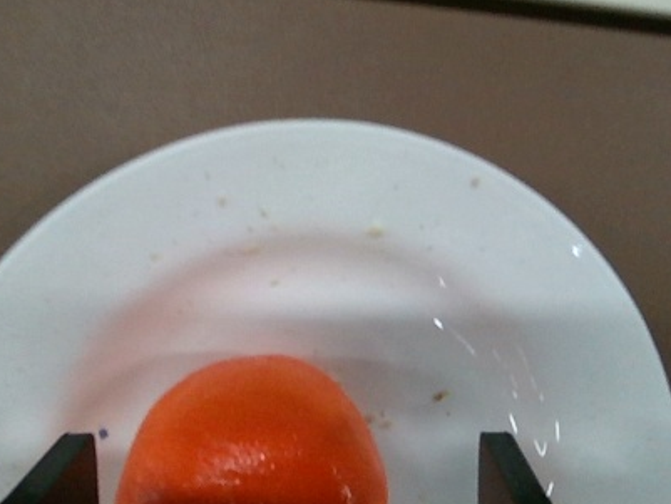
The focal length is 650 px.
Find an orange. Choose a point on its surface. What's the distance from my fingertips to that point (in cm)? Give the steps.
Where the fingertips would meet: at (289, 446), depth ≈ 16.4 cm
Orange: at (251, 494), depth ≈ 15.5 cm
Forward = object depth - fingertip depth = 15.5 - 16.4 = -0.9 cm
Right of the fingertips ≈ -0.8 cm
Down from the fingertips ≈ 0.8 cm
Straight-line distance = √(forward² + right² + down²) = √((-0.9)² + (-0.8)² + 0.8²) = 1.4 cm
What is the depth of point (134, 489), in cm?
16.2
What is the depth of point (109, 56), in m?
0.208
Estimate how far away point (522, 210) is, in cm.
18.7
